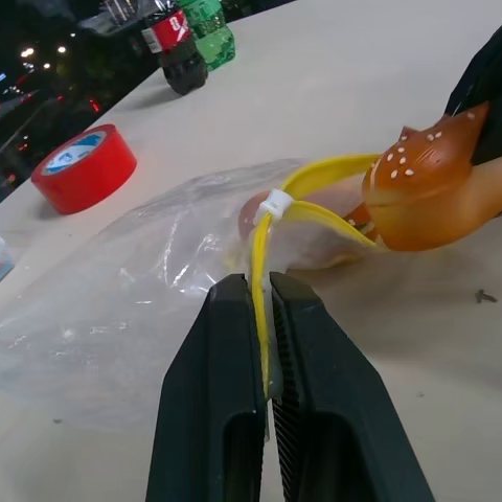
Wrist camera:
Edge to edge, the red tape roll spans 101 millimeters.
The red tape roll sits 409 millimeters from the camera.
